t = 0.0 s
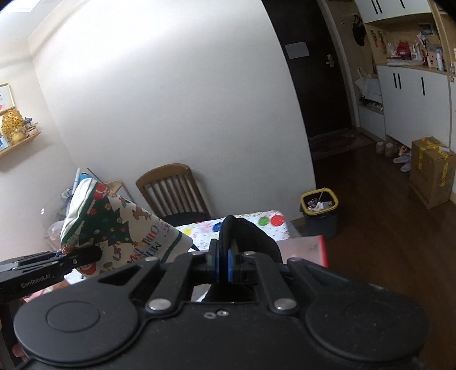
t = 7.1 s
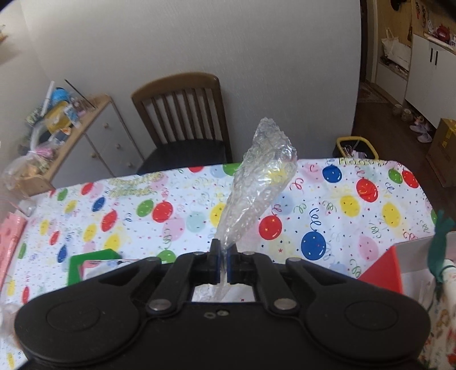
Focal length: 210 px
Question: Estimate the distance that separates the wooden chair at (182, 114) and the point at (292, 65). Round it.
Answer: 0.6 m

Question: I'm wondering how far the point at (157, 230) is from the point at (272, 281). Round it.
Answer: 0.3 m

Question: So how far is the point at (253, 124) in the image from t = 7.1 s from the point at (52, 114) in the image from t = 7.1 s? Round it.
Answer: 1.0 m

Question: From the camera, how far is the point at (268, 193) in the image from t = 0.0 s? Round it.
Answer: 1.4 m

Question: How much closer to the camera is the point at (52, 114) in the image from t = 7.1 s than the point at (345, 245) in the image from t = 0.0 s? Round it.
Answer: 0.6 m

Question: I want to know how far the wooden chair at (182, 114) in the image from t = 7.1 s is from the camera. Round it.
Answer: 1.0 m

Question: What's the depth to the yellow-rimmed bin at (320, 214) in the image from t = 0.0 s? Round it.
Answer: 1.2 m

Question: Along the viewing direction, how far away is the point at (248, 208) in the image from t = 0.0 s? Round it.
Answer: 1.5 m

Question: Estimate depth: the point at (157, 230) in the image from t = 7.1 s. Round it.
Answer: 0.4 m

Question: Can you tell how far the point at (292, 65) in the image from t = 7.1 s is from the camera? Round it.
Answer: 0.8 m

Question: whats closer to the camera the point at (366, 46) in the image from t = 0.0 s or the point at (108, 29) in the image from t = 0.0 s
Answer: The point at (108, 29) in the image from t = 0.0 s

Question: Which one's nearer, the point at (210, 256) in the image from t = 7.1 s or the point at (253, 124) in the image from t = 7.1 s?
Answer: The point at (210, 256) in the image from t = 7.1 s

